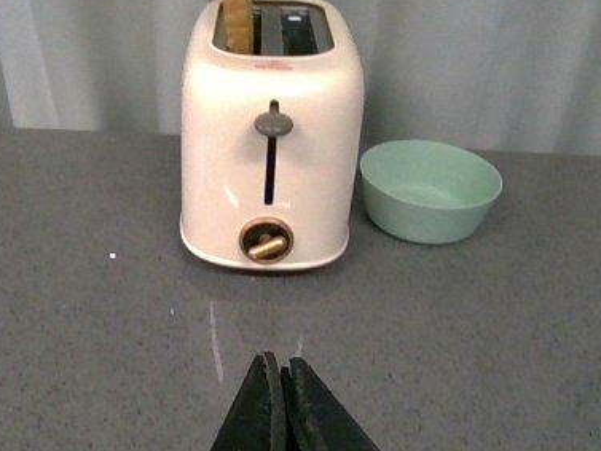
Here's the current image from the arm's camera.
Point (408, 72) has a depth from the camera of 27.0 inches.
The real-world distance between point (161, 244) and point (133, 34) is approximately 10.5 inches.
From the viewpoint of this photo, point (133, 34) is 26.2 inches away.
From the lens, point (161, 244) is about 20.8 inches away.
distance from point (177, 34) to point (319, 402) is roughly 23.8 inches
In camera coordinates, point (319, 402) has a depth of 3.4 inches.
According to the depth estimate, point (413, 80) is 27.2 inches from the camera.
